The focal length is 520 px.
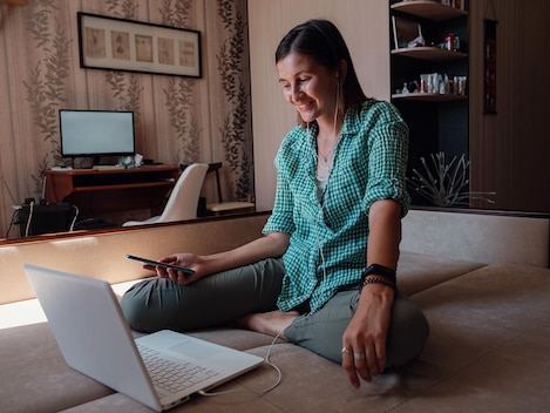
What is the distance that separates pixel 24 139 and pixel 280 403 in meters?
3.65

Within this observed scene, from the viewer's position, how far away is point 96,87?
4.23 meters

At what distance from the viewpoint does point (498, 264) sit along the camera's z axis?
6.27 ft

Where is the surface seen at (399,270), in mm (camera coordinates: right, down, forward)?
(446, 230, 1871)

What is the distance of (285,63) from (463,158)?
9.04 feet

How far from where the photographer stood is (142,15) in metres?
4.47

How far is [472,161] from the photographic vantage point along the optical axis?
3.70 metres

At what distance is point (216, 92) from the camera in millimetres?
5057

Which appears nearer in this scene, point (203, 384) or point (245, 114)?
point (203, 384)

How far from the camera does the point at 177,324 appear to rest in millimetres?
1287

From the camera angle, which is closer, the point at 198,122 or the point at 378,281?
the point at 378,281

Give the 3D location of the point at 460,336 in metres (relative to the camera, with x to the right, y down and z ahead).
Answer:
(0.43, 0.30, 1.20)

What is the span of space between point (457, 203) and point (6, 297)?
2.95m

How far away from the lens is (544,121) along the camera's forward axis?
4.55 meters

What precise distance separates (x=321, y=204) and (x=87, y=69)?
3.46 metres

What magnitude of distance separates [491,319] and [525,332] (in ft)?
0.35

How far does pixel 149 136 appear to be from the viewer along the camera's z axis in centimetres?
457

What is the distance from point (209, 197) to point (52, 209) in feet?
6.48

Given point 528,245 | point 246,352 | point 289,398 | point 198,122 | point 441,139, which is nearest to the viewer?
point 289,398

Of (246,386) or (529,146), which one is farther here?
(529,146)

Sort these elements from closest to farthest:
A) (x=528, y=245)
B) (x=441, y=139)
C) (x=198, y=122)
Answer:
(x=528, y=245), (x=441, y=139), (x=198, y=122)

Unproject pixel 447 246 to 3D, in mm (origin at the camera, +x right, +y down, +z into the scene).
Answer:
(687, 161, 2077)

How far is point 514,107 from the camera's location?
13.5 ft
